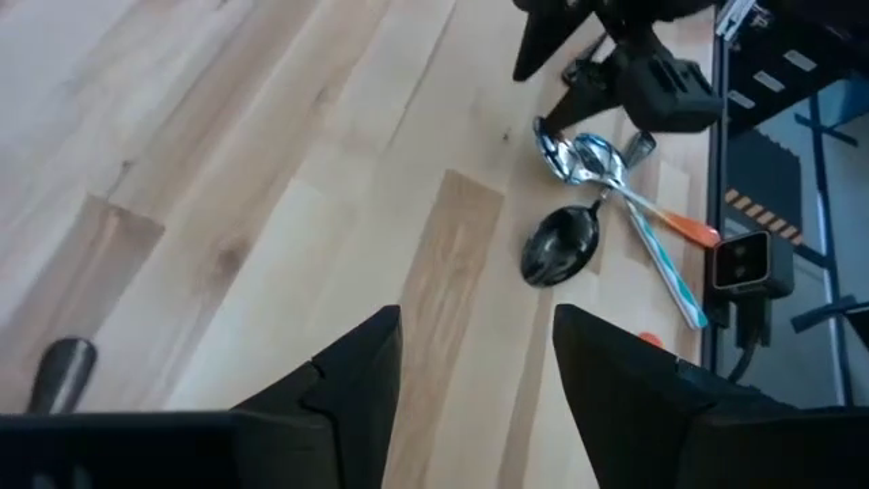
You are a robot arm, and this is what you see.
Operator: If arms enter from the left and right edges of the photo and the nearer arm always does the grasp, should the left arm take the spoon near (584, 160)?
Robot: no
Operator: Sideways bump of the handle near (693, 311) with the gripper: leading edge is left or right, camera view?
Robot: right
